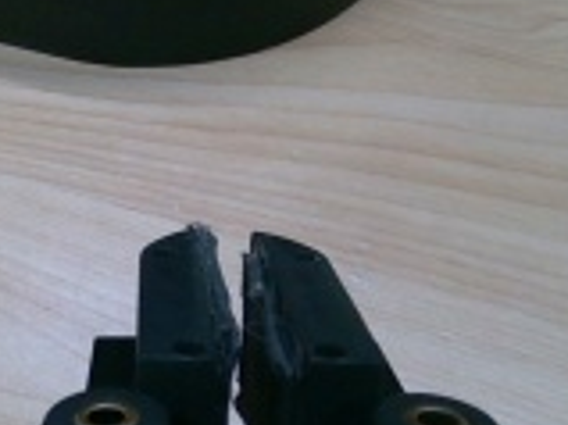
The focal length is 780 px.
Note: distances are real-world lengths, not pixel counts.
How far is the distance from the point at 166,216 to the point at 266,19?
69 millimetres

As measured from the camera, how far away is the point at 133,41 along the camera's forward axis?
0.216 metres

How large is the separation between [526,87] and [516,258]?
6.0cm

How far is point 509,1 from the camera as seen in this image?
24.8 cm

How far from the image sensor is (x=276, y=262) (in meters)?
0.098

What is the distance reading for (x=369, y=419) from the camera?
0.251 feet

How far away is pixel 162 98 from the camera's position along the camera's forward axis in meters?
0.215

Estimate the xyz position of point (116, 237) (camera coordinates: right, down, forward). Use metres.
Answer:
(-0.040, 0.006, 0.181)

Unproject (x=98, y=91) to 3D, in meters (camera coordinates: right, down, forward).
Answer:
(-0.053, -0.034, 0.216)

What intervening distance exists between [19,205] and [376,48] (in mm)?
111

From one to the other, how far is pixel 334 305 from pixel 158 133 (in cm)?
12.7

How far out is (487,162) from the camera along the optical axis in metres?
0.203

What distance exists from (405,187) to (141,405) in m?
0.132

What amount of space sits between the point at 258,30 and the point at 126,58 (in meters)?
0.038

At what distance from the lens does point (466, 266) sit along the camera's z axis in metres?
0.181

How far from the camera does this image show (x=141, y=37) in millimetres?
216

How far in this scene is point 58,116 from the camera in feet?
0.684

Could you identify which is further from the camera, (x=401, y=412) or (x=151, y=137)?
(x=151, y=137)

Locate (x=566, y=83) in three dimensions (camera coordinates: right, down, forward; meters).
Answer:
(0.074, -0.034, 0.224)
